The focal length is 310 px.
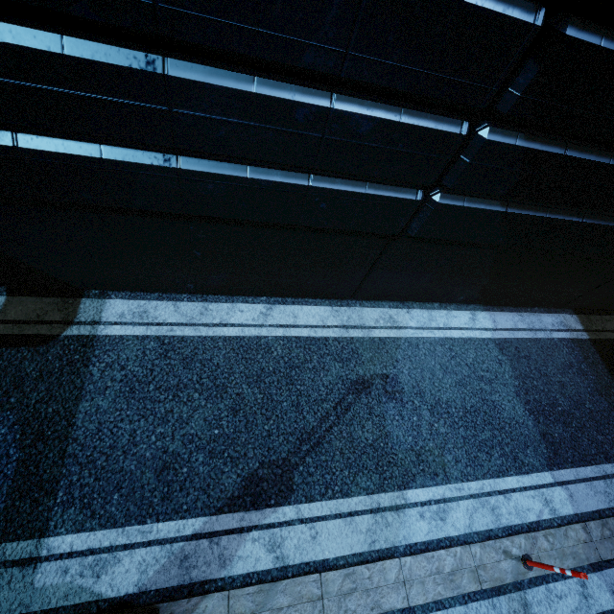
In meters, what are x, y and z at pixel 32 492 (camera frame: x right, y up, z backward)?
(-3.63, -2.45, -4.06)

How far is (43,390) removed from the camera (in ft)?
15.3

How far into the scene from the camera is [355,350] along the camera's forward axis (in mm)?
6242

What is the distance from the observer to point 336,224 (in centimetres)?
440

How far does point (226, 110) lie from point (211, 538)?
528cm

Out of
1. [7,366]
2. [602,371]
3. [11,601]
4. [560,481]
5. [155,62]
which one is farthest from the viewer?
[602,371]

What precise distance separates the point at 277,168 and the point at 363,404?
14.0 ft

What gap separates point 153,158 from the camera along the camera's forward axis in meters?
3.33

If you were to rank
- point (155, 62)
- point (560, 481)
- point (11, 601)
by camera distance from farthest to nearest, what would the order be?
point (560, 481), point (11, 601), point (155, 62)

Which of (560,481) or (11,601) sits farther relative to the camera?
(560,481)

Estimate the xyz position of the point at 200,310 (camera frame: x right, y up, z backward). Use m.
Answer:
(-2.05, -0.06, -5.89)

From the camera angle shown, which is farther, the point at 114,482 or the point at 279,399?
the point at 279,399

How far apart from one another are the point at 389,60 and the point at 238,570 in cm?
616

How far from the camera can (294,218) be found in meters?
4.23

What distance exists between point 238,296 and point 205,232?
1.88 m

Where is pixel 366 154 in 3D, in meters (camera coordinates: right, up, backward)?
(0.68, 1.73, -3.49)

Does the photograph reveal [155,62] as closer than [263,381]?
Yes

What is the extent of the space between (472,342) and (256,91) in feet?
21.8

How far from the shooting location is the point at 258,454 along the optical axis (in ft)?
16.1

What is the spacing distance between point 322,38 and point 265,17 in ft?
1.57

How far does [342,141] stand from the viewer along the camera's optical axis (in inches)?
131

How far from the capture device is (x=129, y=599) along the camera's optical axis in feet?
12.5

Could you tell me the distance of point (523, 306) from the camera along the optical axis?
8055 millimetres
